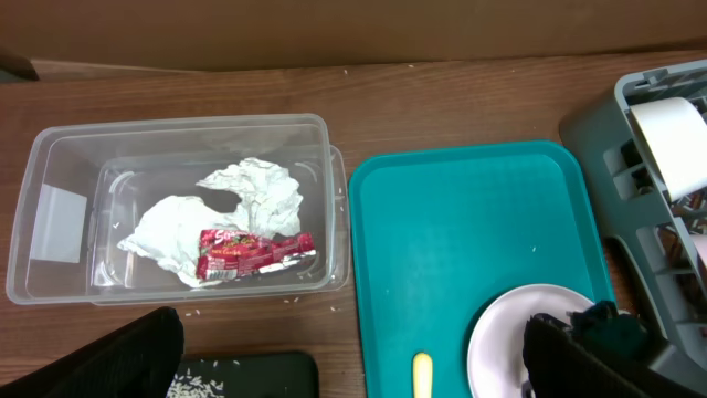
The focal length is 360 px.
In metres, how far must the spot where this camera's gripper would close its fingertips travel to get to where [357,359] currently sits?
0.362

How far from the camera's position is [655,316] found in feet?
1.320

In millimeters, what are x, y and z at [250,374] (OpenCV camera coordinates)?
(-123, 203, 415)

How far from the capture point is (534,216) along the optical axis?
463 mm

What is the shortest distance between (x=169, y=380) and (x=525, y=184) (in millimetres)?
474

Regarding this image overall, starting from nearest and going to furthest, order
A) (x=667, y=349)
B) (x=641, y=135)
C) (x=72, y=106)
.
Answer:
(x=667, y=349) < (x=641, y=135) < (x=72, y=106)

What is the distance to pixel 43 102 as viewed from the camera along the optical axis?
1.662 feet

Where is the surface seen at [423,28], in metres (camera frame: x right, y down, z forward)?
(0.087, -0.221, 0.459)

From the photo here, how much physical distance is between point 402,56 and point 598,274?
38.4 cm

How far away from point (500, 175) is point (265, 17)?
35.8 cm

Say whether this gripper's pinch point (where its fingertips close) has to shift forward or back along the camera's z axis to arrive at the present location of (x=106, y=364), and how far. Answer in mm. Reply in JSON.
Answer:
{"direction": "back", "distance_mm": 28}

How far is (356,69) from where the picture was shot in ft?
1.709

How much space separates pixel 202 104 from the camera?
1.658 ft

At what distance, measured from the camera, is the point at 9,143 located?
49.0 cm

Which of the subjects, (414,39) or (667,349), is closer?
(667,349)

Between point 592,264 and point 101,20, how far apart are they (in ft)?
2.197

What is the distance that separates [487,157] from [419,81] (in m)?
0.147

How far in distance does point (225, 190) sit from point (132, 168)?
13.2cm

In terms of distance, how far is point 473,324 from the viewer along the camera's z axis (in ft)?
1.409

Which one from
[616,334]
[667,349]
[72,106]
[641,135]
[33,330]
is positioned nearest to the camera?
[667,349]

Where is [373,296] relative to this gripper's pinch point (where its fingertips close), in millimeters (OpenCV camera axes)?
(23, 84, 342)

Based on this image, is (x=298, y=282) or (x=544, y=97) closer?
(x=298, y=282)

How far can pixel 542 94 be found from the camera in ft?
1.682

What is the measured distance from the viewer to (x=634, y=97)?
0.431 meters

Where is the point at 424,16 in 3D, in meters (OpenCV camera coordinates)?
(0.084, -0.225, 0.438)

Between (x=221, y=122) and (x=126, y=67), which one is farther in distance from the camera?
(x=126, y=67)

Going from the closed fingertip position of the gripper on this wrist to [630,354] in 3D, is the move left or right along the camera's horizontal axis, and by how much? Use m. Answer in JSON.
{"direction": "right", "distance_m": 0.168}
